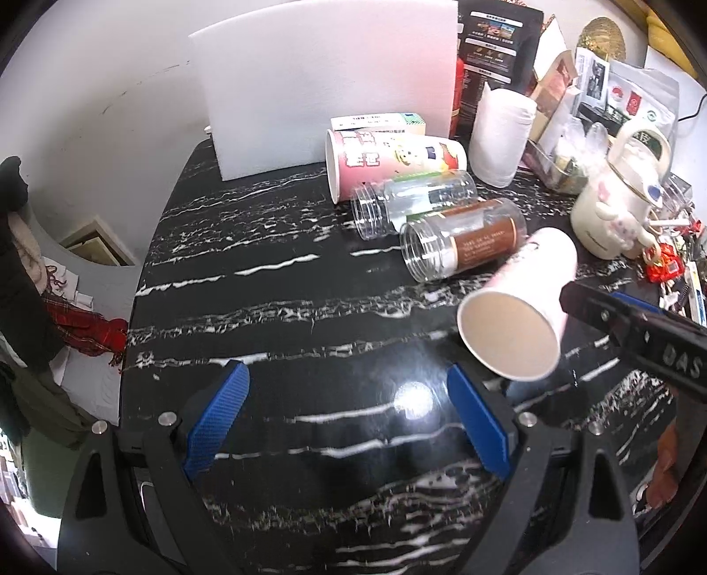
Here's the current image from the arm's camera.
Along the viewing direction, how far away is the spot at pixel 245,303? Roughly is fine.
26 centimeters
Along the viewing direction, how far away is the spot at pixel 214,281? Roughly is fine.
27 centimeters
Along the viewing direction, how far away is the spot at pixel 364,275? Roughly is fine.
27 centimeters
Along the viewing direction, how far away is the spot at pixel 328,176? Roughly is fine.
33 centimeters
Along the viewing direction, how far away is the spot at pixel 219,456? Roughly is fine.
18 centimeters
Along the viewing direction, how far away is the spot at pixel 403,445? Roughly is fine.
18 centimeters
